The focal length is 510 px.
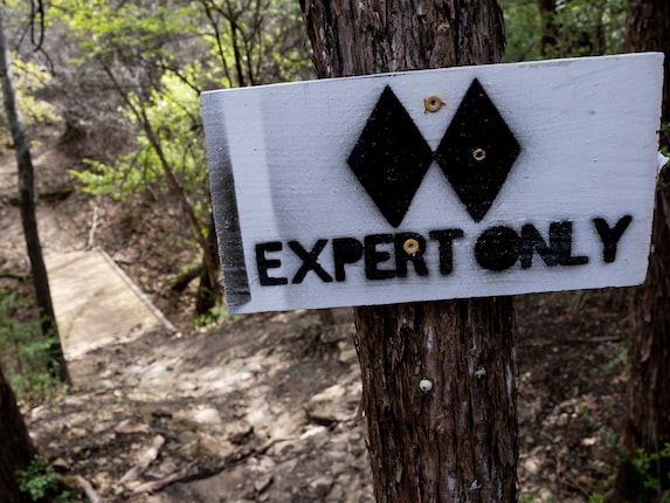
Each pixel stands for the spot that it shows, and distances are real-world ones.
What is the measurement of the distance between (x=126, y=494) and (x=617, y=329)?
498cm

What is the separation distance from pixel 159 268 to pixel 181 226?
1376 mm

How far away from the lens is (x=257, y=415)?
17.2 ft

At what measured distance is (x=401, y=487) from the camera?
43.9 inches

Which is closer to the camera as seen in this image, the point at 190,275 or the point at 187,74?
the point at 187,74

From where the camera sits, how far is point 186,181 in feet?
32.9

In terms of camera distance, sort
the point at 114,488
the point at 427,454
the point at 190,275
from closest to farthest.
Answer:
the point at 427,454, the point at 114,488, the point at 190,275

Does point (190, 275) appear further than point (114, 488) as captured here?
Yes

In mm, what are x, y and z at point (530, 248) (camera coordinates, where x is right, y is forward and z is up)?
(357, 963, 5)

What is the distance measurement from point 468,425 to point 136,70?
9743mm

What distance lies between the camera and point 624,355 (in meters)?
4.69

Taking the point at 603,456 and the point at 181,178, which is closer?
the point at 603,456

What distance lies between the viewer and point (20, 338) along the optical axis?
22.1 ft

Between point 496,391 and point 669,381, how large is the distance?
3.05 meters

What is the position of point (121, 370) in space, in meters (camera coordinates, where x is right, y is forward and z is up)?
(-3.35, 7.83, -1.86)

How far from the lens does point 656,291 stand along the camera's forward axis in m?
3.33

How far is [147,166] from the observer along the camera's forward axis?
958 cm

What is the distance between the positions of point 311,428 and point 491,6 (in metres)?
4.37

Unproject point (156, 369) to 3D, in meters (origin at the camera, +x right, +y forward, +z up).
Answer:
(-2.65, 7.44, -1.74)

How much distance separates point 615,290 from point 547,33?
2.90 m

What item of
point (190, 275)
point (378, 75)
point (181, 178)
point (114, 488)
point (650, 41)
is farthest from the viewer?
point (190, 275)

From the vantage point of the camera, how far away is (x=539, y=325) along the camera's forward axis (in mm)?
5986

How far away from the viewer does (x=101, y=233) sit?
47.3 feet
